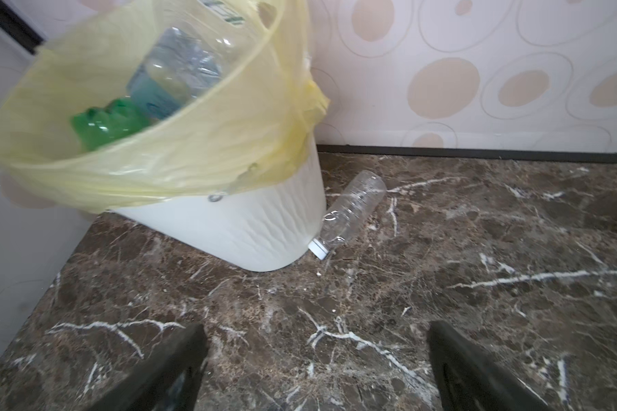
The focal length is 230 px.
Query: In order to align with the bin at (238, 235), should the arm translate left or right?
Result: Left.
Query: How far forward along the gripper's pointing direction does the white cap at (318, 249) sit relative to the gripper's fingertips?
Result: About 23.4 cm.
Query: How far does the hand have to reach forward to get level with the bin at (238, 235)?
Result: About 15.3 cm.
Query: How far is the white cap at (318, 249) laterally from where the fingertips are?
Result: 0.6 cm right.
